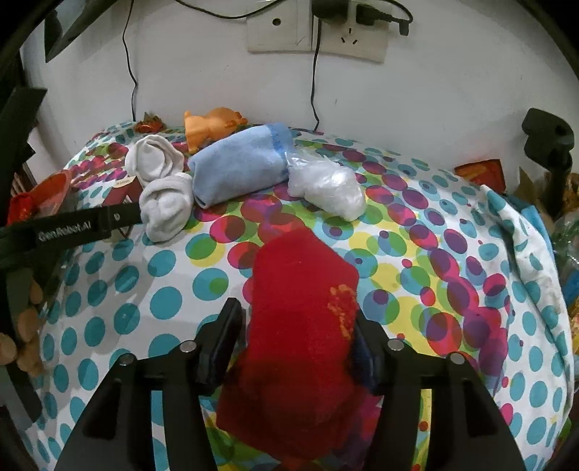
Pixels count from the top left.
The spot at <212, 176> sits 6.4 inches from the camera.
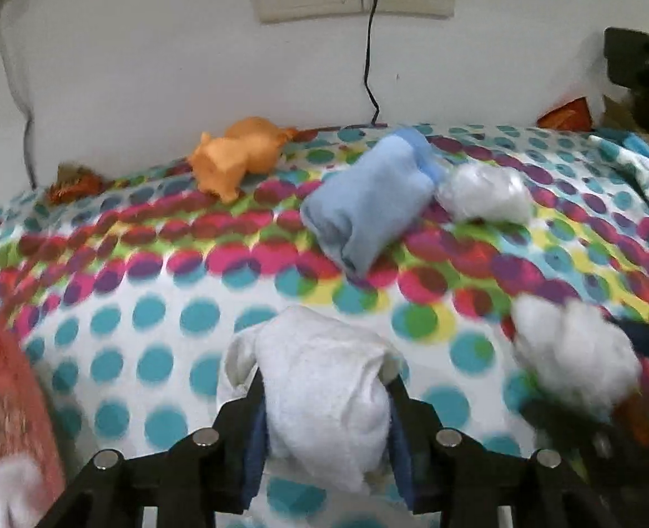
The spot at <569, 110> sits 11.5 inches from the camera.
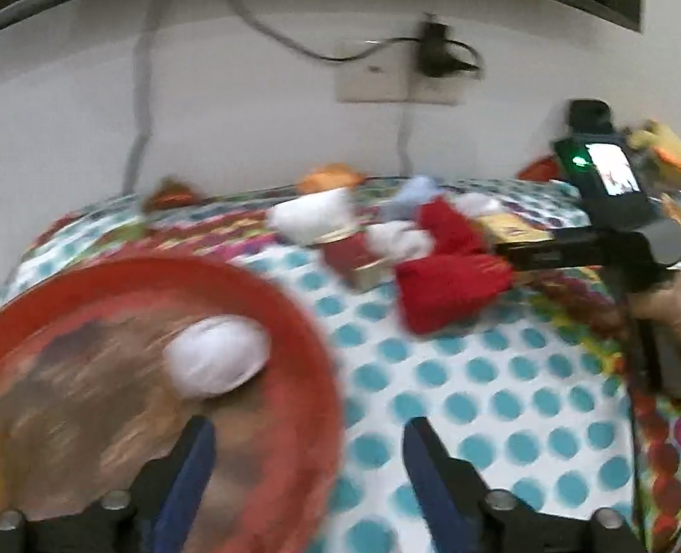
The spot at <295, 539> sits 5.4 inches from the camera.
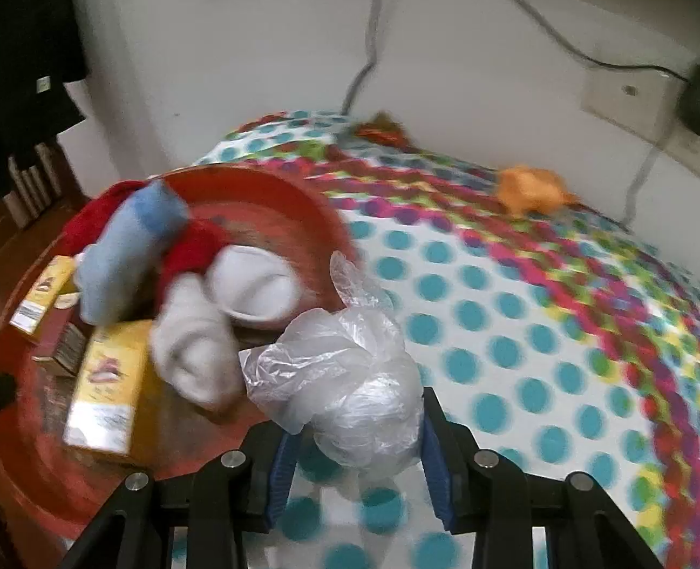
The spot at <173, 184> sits 11.9 inches from the camera.
